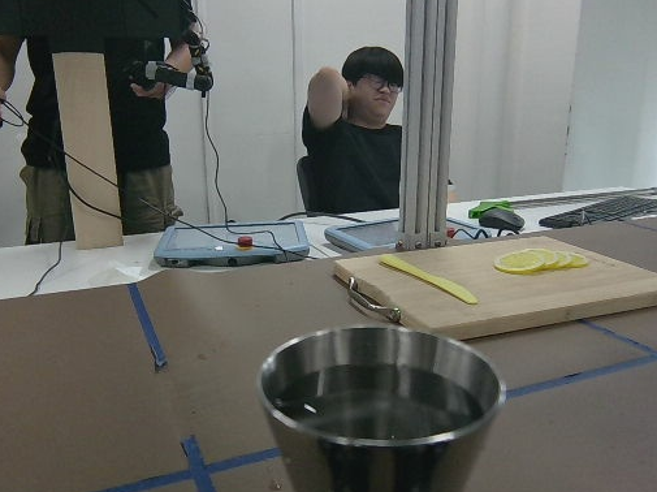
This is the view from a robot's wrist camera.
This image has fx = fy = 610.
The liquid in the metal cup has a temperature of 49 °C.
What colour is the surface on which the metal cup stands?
Brown, marked with blue tape.
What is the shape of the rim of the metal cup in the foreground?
The rim of the metal cup is round.
camera to pixel <286, 437> distance pls
Roughly is fine. Don't use digits.
Seven inches.
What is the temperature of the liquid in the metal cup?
49 °C.
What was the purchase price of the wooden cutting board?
The photo cannot show this.
